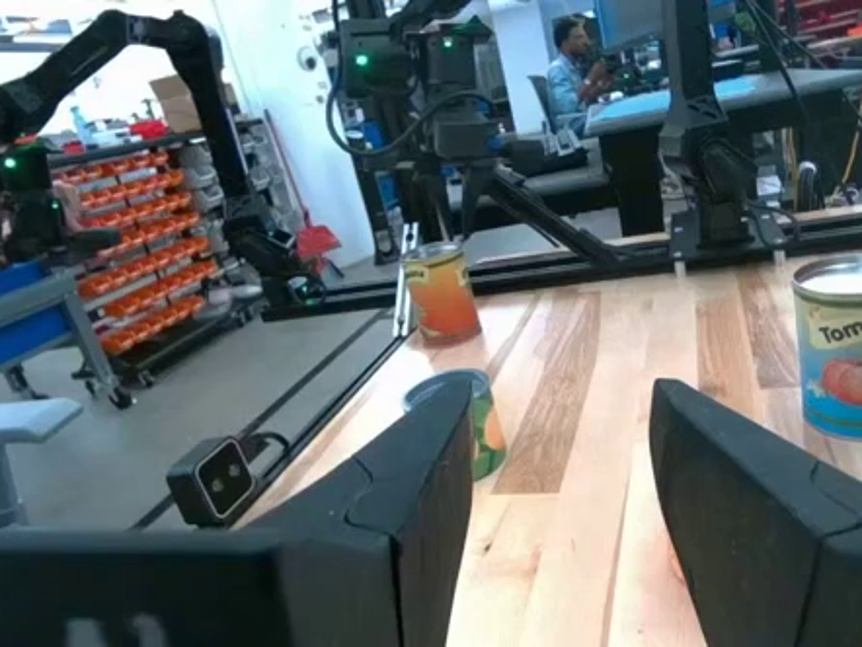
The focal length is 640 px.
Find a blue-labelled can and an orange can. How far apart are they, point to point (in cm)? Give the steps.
Blue-labelled can: pixel (855, 289), depth ≈ 36.0 cm
Orange can: pixel (433, 266), depth ≈ 65.5 cm
Offset in the image plane ≈ 27.5 cm
Depth offset = 65.5 − 36.0 = 29.5 cm
Distance = √(offset in the image plane² + depth offset²) = √(27.5² + 29.5²) = 40.3 cm
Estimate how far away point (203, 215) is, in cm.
391.1
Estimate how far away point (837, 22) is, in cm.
373.8
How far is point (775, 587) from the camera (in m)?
0.07
